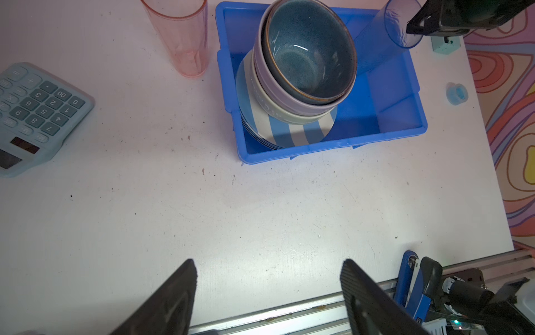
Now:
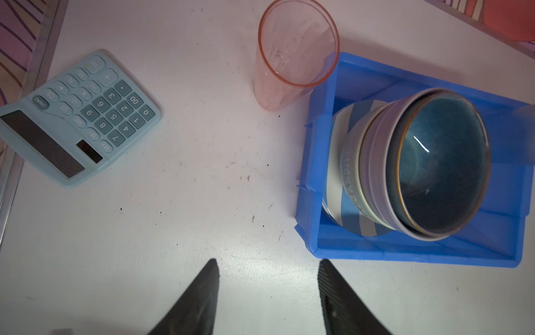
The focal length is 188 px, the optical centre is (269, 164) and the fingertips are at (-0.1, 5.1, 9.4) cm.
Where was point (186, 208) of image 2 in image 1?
[136, 178]
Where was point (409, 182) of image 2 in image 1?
[313, 85]
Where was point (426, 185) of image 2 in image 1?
[322, 74]
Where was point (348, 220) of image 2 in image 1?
[281, 138]
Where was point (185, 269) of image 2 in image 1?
[149, 234]
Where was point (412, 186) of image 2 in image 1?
[314, 85]
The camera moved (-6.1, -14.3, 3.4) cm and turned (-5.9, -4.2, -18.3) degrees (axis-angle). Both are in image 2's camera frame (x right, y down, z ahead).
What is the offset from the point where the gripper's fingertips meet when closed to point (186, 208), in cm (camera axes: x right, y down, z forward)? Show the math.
In image 1: (136, 178)
Lens distortion: small
With the camera's turn undone = (136, 178) rotated by (5.9, 4.2, 18.3) degrees = (160, 120)
Shift in y = 120 - 208 = -88 px
Pixels from centre = 120 - 164 = -44 px
Depth = (focal length * move down - pixels from centre * move ahead) / shift = (188 * (-14.3) - (-44) * 3.4) / (-88) = (-2688.4 - (-149.6)) / (-88) = -2538.8 / (-88) = 28.9 cm
Right of the camera: about -12.8 cm
Down from the camera: about 6.3 cm
Offset = (right, down, depth) - fingertips = (-12.8, 6.3, 28.9) - (-0.1, 5.1, 9.4) = (-12.7, 1.2, 19.5) cm
Would the fingertips close on that exact spot? no
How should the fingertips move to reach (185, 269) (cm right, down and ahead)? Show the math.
In image 1: (149, 234)
Lens distortion: small
With the camera's turn undone = (149, 234) rotated by (5.9, 4.2, 18.3) degrees = (158, 175)
Shift in y = 175 - 269 = -94 px
Pixels from centre = 175 - 164 = 11 px
Depth = (focal length * move down - pixels from centre * move ahead) / shift = (188 * (-14.3) - 11 * 3.4) / (-94) = (-2688.4 - 37.4) / (-94) = -2725.8 / (-94) = 29.0 cm
Right of the camera: about -13.0 cm
Down from the camera: about 15.2 cm
Offset = (right, down, depth) - fingertips = (-13.0, 15.2, 29.0) - (-0.1, 5.1, 9.4) = (-12.9, 10.1, 19.6) cm
Would the fingertips close on that exact spot? no
